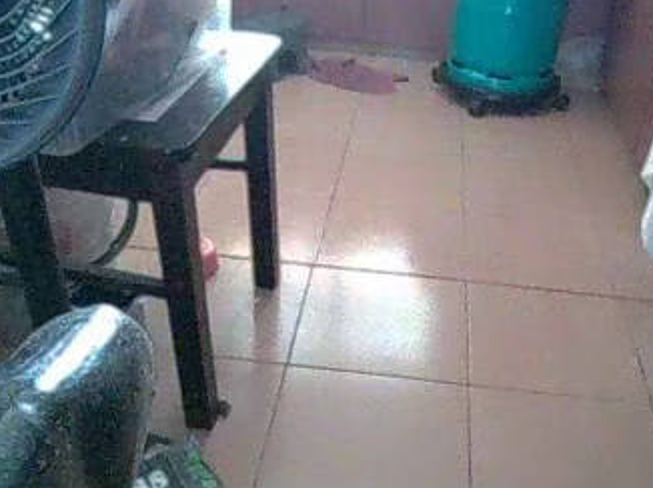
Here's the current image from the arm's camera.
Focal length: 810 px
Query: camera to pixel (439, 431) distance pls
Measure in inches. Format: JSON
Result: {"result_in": 42.2}
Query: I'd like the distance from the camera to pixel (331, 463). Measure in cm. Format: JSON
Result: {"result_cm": 102.3}
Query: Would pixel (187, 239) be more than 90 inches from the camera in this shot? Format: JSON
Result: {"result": false}
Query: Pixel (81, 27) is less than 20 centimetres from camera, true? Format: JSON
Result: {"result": false}
